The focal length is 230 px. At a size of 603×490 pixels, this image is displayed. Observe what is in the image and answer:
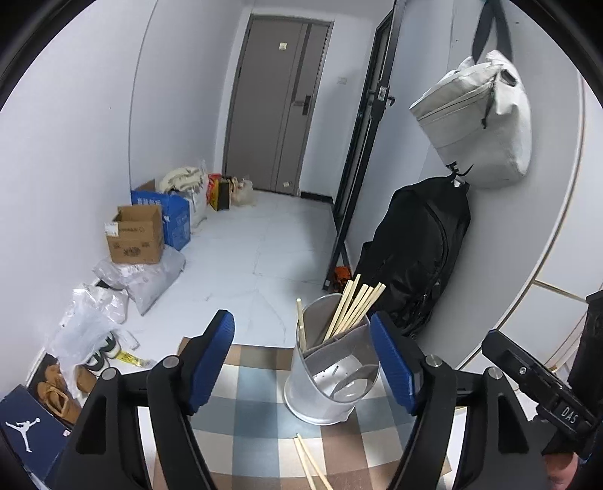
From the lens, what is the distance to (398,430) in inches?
10.71

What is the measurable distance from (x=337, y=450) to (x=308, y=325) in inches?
8.00

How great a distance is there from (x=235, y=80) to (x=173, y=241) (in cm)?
179.1

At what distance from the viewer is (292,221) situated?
6.233 ft

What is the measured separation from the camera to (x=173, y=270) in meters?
1.004

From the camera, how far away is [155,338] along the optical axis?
74.4 cm

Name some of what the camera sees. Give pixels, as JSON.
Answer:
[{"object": "cloth", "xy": [310, 465]}, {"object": "metal holder", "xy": [331, 377]}]

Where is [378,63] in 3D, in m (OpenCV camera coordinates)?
(0.639, -1.601, 1.344)

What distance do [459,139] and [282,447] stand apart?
533 millimetres

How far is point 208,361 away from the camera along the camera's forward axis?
8.0cm

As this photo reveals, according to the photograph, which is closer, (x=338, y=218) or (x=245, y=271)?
(x=245, y=271)

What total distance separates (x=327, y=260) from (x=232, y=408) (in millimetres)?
1248

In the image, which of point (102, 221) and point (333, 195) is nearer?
point (102, 221)

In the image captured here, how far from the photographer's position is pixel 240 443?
0.233 metres

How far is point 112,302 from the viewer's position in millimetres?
731

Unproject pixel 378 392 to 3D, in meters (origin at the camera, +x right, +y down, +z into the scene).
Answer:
(0.134, 0.235, 0.338)

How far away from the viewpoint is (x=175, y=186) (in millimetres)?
1150

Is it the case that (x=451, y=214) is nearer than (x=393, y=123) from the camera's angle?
Yes
